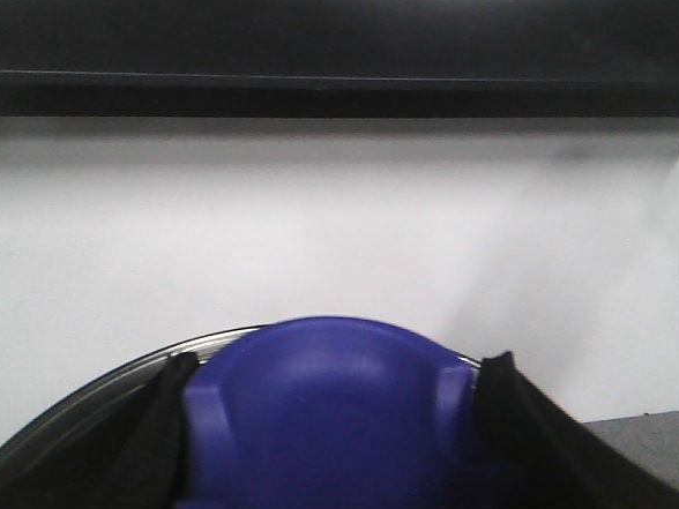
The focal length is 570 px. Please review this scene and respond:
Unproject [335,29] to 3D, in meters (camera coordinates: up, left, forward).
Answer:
(0.118, 0.002, 0.295)

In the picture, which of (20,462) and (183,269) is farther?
(183,269)

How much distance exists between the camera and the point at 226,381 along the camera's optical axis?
10.3 centimetres

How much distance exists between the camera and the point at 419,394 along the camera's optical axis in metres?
0.110

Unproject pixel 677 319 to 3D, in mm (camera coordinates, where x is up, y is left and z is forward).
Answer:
(-56, -296, 504)

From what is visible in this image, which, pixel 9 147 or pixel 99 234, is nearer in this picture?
pixel 9 147

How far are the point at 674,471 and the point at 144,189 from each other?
48.1 cm

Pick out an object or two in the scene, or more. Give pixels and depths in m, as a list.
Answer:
- rounded blue knob [333,431]: 0.111 m

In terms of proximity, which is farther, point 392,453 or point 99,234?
point 99,234

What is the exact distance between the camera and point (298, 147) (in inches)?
14.47

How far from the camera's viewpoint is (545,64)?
0.321 m

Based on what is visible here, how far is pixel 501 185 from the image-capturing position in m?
0.412

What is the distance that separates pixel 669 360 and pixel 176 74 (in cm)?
48.9

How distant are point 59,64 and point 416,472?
0.251 m

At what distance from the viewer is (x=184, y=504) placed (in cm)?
9.0

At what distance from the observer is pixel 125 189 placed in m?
0.355

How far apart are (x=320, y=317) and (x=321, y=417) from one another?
0.78 inches

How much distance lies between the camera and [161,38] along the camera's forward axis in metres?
0.276
